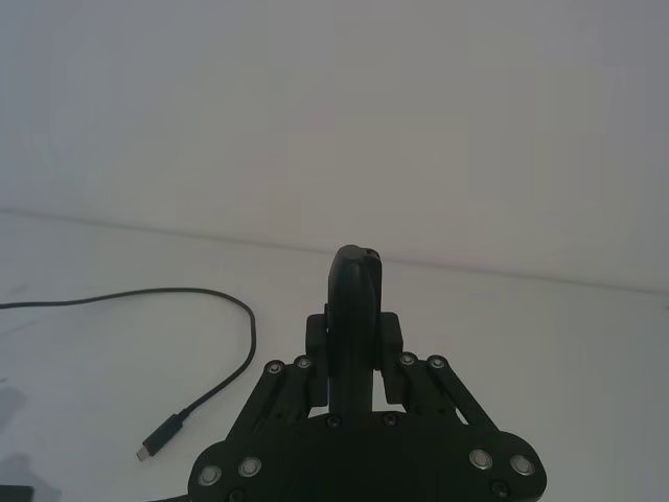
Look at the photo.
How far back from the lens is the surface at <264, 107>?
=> Approximately 48.7cm
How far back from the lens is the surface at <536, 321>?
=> Approximately 42.2cm
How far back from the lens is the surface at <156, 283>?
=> Approximately 46.0cm
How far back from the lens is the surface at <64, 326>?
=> Approximately 38.9cm
